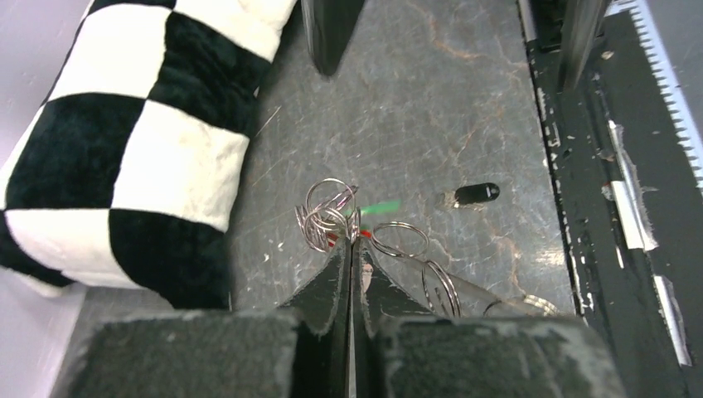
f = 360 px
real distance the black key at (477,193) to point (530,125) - 0.10 meters
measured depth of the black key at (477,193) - 0.40 meters
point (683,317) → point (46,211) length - 0.65 meters
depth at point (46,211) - 0.42 meters
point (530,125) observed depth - 0.41 meters
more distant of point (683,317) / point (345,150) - Point (345,150)
